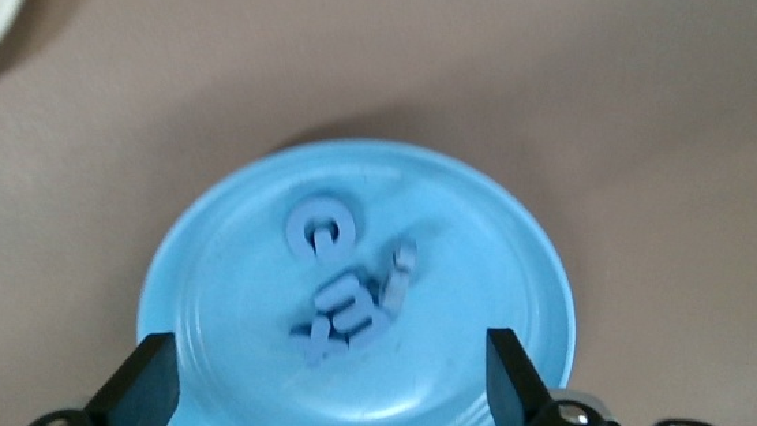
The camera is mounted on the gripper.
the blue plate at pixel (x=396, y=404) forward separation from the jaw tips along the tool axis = 95 mm
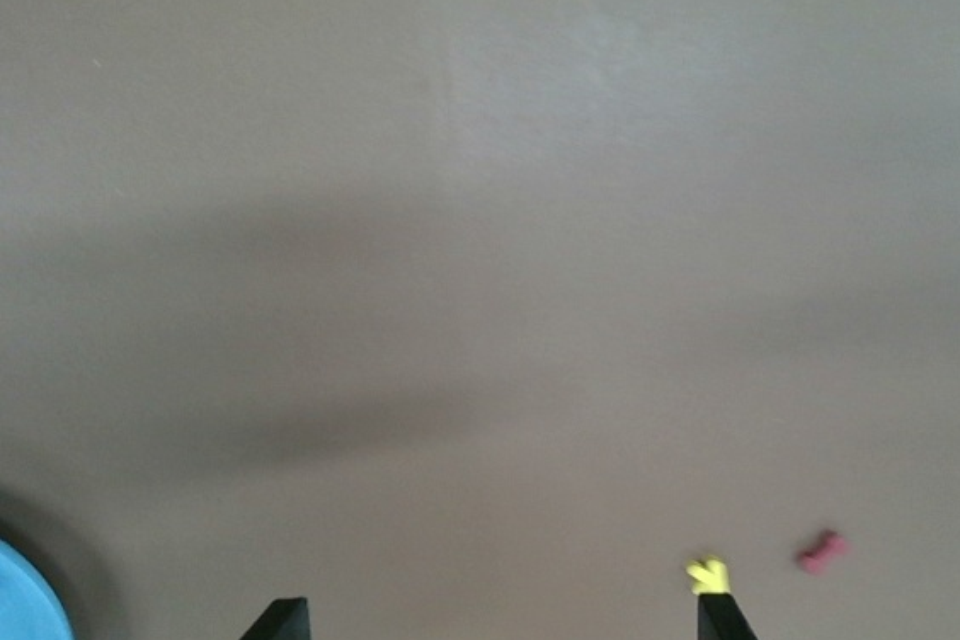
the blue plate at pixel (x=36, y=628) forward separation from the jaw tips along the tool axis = 193 mm
